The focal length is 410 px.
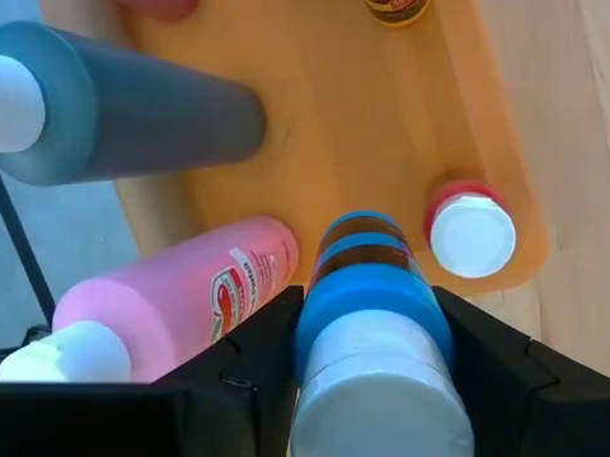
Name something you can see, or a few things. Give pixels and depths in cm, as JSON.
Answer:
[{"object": "pink bottle", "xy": [188, 298], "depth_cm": 14.6}, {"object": "orange tray", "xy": [346, 114], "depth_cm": 23.5}, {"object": "grey bottle", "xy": [116, 114], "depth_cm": 13.7}, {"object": "blue bottle", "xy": [366, 305], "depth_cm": 8.1}, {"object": "red-rimmed pot", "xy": [470, 235], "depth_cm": 13.2}]

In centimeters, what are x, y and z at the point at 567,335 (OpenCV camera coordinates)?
(14.7, 6.0, 22.2)

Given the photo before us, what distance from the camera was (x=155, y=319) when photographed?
0.131m

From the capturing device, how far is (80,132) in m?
0.128

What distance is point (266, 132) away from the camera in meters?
0.251

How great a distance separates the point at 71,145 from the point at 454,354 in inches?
4.80

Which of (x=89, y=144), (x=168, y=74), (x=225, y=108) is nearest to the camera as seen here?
(x=89, y=144)

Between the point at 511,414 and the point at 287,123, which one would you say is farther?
the point at 287,123

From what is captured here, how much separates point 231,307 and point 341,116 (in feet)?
0.420

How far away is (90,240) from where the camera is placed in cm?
140.1

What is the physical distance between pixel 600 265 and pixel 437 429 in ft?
0.667

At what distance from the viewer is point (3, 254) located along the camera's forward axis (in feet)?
5.023

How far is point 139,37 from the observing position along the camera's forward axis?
263 millimetres

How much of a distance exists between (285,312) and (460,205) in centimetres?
7.6

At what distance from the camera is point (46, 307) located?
60.01 inches

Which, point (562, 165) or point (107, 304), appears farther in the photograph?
point (562, 165)

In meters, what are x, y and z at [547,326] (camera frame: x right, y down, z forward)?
(0.137, 0.056, 0.224)

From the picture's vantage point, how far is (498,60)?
20.6 centimetres
